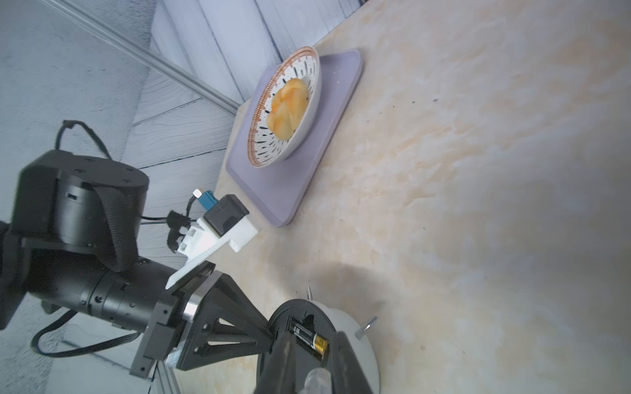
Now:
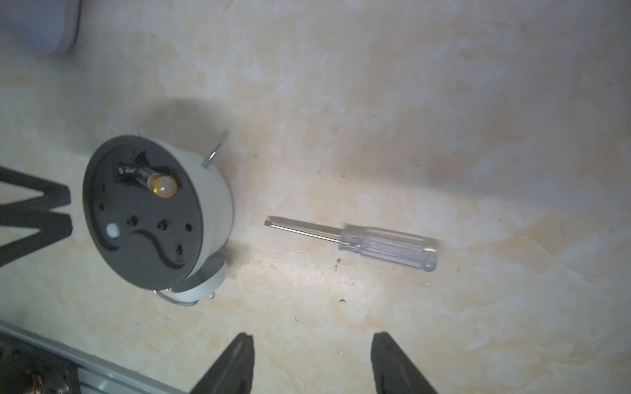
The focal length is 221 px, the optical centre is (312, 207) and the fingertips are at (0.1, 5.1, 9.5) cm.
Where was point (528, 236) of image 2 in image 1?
out of view
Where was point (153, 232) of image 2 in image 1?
out of view
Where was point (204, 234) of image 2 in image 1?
out of view
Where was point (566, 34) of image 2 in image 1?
out of view
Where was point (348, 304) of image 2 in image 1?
out of view
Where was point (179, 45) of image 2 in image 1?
[360, 228]
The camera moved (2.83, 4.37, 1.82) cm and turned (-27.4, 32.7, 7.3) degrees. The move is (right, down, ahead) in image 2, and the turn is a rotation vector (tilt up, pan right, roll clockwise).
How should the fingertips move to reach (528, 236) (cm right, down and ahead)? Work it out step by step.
In image 1: out of view, so can't triangulate
Estimated depth ≈ 15.3 cm
Right of the camera ≈ 15.0 cm
Down from the camera ≈ 1.8 cm
Offset = (right, down, depth) - fingertips = (15.0, 1.8, 15.3) - (0.1, 5.1, 9.5) = (14.9, -3.3, 5.8) cm
Would closing now pinch that exact spot? no
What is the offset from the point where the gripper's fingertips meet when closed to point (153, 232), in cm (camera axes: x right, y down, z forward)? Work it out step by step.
In image 1: out of view, so can't triangulate
Estimated depth ≈ 17.7 cm
Right of the camera ≈ -12.8 cm
Down from the camera ≈ 1.8 cm
Offset = (right, down, depth) - fingertips = (-12.8, 1.8, 17.7) - (0.1, 5.1, 9.5) = (-12.9, -3.3, 8.2) cm
Would closing now pinch that exact spot? no
